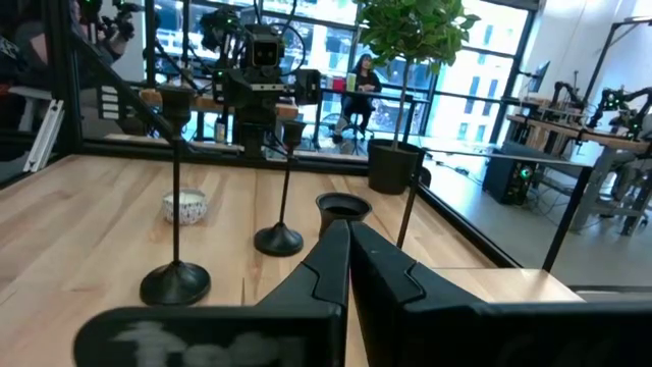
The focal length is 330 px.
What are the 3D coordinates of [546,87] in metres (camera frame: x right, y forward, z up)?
(2.482, 3.673, 1.055)

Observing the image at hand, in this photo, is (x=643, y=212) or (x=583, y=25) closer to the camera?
(x=643, y=212)

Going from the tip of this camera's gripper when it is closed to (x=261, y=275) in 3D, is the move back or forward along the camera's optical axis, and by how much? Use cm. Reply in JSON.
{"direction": "forward", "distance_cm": 28.1}

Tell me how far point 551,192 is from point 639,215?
70.4 cm

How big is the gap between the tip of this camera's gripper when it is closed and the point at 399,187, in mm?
613

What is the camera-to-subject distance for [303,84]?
0.559m

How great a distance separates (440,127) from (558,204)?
1582 millimetres

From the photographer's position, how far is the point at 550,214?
10.473ft

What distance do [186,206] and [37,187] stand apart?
26.7cm

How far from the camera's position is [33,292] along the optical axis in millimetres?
315

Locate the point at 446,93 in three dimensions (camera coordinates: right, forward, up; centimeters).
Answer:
(148.4, 401.6, 107.2)

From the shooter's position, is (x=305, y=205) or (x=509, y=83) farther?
(x=509, y=83)

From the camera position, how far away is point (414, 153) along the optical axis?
672 mm

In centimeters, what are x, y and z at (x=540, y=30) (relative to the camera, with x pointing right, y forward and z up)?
(239.3, 363.7, 167.7)

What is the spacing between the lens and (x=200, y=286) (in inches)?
13.46

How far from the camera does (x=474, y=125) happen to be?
4.149m

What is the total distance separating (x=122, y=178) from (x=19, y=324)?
0.351m

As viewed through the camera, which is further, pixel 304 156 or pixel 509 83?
pixel 509 83

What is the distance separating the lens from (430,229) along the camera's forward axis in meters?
0.574

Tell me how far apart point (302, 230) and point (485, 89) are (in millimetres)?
4171

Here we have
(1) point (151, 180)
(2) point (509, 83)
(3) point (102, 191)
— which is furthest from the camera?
(2) point (509, 83)

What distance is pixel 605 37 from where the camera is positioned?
3258mm

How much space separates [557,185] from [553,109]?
78.2cm

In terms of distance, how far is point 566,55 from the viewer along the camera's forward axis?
3.498 metres

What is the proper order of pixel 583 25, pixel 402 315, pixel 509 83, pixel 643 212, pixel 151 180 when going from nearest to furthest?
1. pixel 402 315
2. pixel 151 180
3. pixel 643 212
4. pixel 583 25
5. pixel 509 83

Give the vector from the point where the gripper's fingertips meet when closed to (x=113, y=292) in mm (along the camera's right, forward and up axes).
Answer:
(-222, 221, -92)

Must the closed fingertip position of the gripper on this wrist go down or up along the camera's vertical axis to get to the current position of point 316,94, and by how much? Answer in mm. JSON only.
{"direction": "up", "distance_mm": 167}
